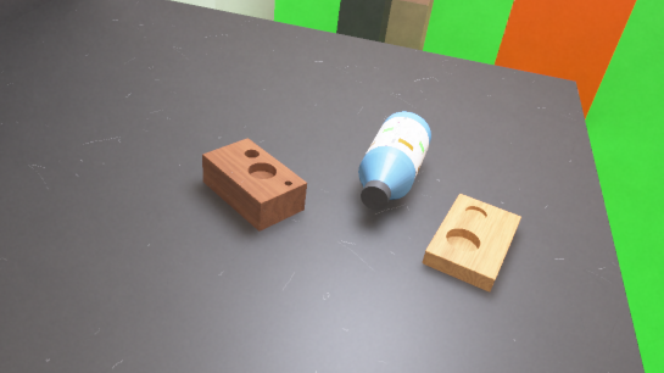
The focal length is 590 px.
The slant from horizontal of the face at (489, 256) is 0°.
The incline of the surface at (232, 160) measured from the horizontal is 0°.
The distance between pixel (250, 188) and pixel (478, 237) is 240 mm.
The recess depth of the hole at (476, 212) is 5 mm.
